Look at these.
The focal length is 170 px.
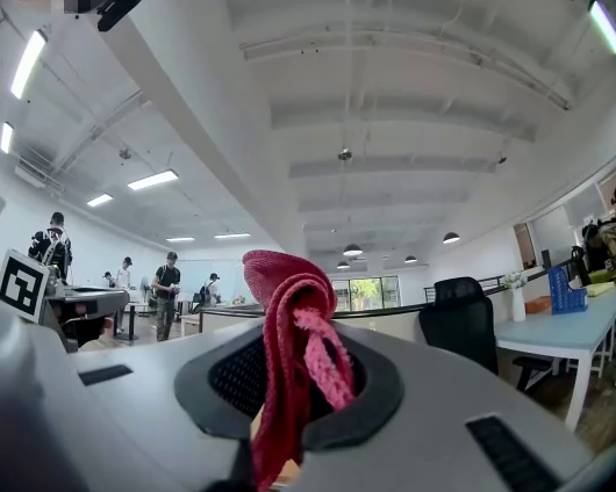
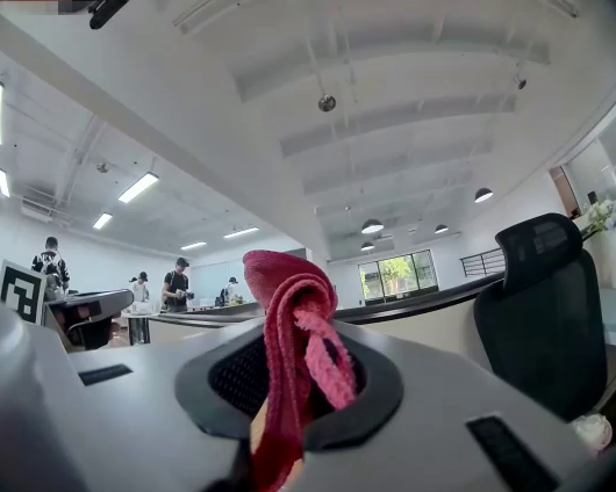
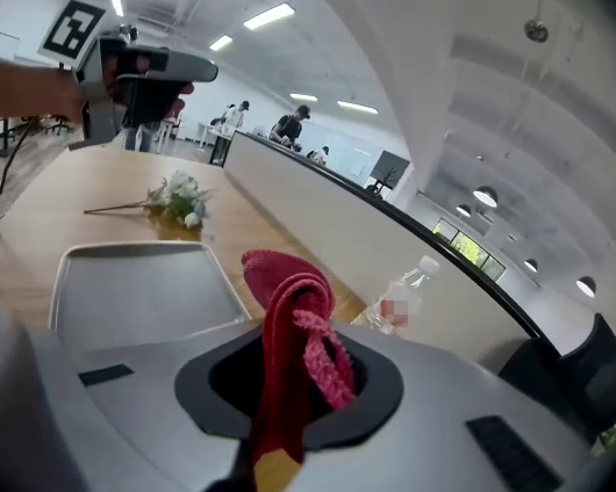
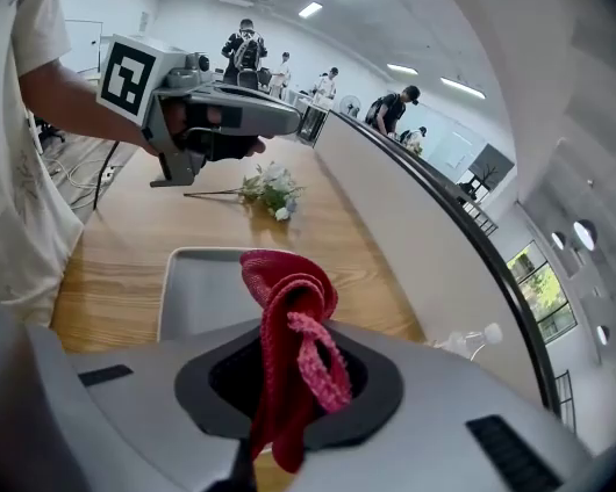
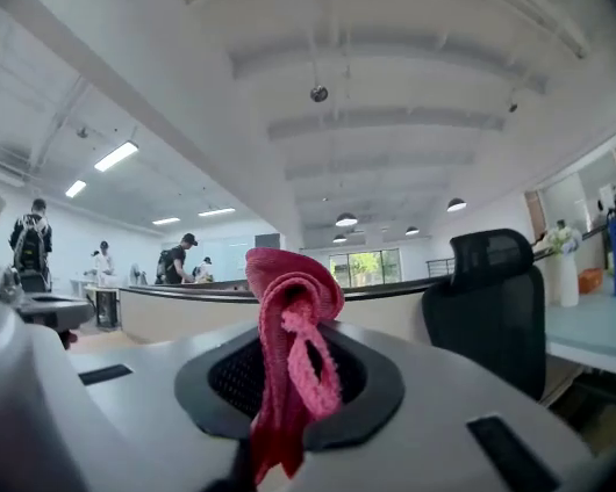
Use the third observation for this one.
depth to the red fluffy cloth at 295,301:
0.10 m.
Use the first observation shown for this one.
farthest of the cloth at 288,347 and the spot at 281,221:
The spot at 281,221.
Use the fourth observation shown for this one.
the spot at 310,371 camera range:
0.07 m.
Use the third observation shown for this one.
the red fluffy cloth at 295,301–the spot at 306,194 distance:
0.54 m.
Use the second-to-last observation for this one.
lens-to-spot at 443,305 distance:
0.40 m.
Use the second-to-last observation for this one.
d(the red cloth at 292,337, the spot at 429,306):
0.51 m.
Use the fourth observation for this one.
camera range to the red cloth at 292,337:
0.09 m.
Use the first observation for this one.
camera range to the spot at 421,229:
5.82 m.
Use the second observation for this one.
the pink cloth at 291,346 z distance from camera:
0.08 m.
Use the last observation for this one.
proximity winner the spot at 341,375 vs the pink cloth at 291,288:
The spot at 341,375.
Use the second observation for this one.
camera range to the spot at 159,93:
0.74 m.
